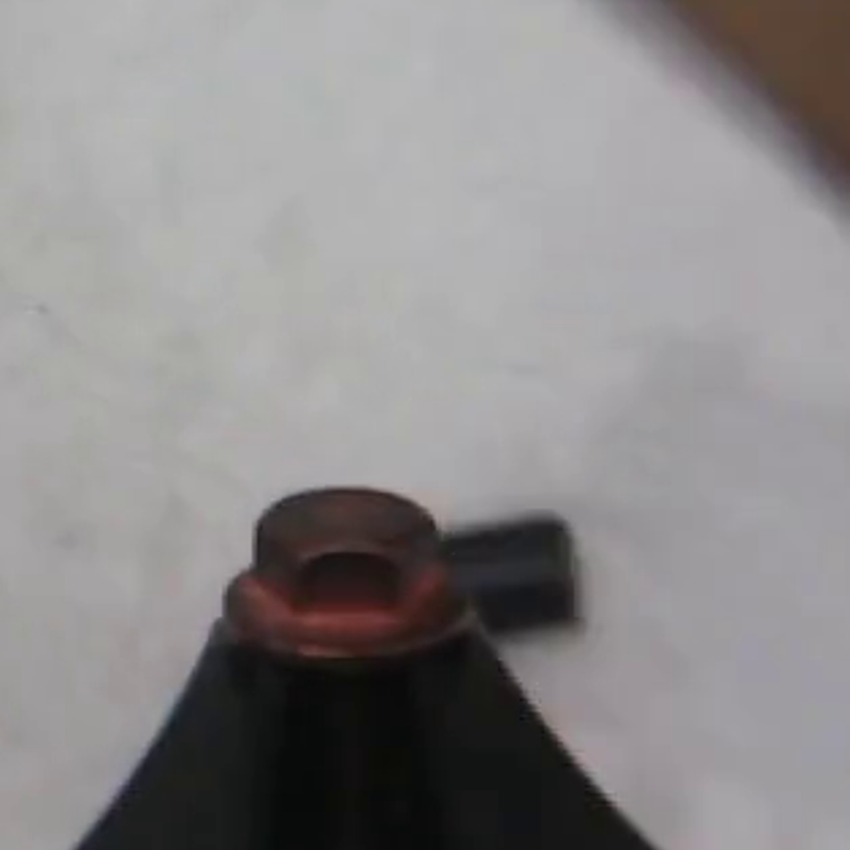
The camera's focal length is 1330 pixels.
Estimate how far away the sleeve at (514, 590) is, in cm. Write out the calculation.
True size ≈ 1.9 cm
Edge pixels: (503, 522), (521, 631)
Size in pixels = √((521 − 503)² + (631 − 522)²) = 110 px
Depth = focal length × true size ÷ size in pixels = 1330 × 1.9 ÷ 110 = 23.0 cm
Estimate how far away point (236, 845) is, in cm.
7.6
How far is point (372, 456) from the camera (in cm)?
24.5
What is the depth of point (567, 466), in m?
0.24
